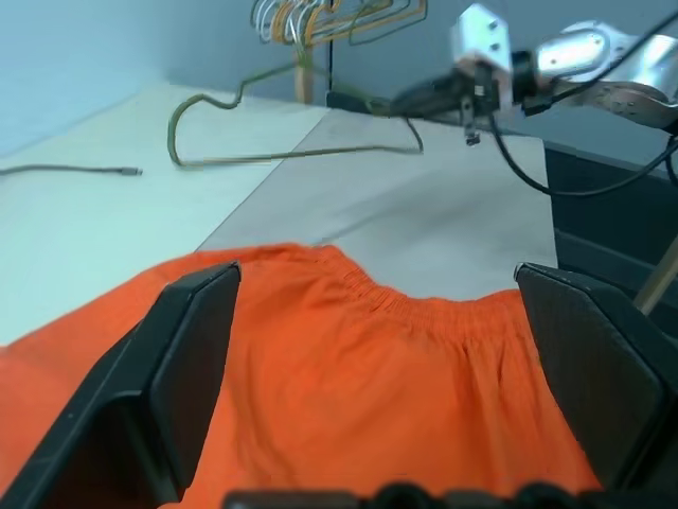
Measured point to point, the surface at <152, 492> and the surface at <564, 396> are 0.079 m apart.
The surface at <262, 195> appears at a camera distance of 0.554 m.
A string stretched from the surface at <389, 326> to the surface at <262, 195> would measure 0.286 m.
